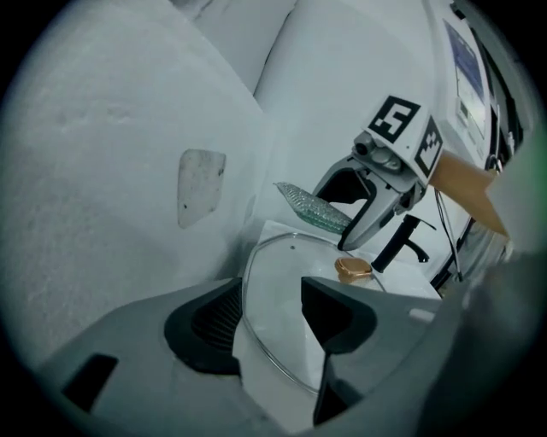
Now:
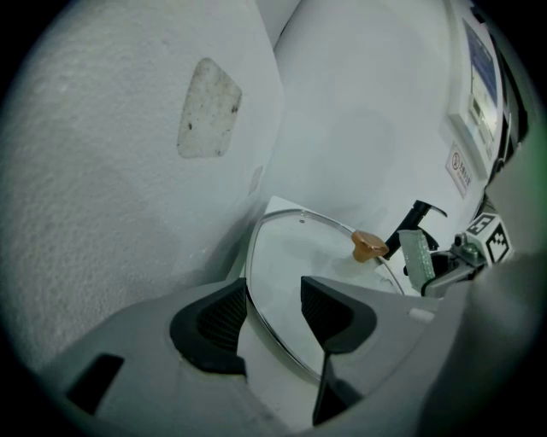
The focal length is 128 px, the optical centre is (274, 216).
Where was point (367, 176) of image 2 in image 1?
hidden
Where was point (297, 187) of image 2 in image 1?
[289, 210]
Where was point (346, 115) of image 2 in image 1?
[332, 139]
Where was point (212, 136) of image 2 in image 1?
[204, 202]
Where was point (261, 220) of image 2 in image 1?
[256, 247]
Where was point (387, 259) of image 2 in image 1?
[380, 272]
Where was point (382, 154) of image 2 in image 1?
hidden
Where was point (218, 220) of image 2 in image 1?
[216, 256]
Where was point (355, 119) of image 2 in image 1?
[341, 142]
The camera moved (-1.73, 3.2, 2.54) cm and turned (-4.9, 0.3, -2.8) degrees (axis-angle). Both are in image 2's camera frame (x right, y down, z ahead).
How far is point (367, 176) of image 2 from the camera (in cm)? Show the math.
Match in image 1: hidden, so can't triangulate
Estimated depth ≈ 30.2 cm
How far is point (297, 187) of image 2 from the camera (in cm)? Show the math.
Match in image 1: (289, 210)
Lens distortion: small
Without the rotation = (289, 210) rotated by (4.9, -0.3, 2.8) degrees = (289, 200)
Parallax in y = 200 - 187 = 13 px
Pixels from centre = 200 - 216 = -16 px
Depth = (focal length * move down - pixels from centre * move ahead) / parallax = (128 * 3.2 - (-16) * 2.54) / 13 = (409.6 - (-40.64)) / 13 = 450.24 / 13 = 34.6 cm
